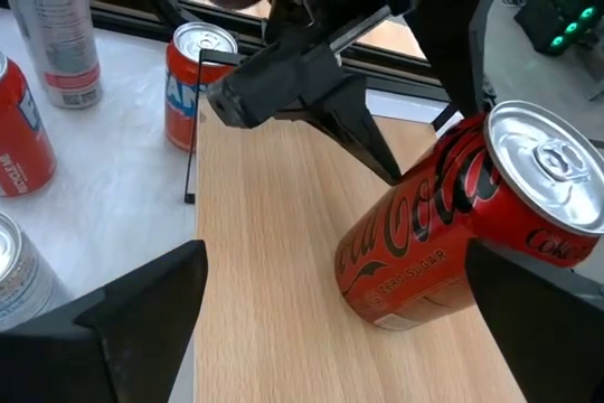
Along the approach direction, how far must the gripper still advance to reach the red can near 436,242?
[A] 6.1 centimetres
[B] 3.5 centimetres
B
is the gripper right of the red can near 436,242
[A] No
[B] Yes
A
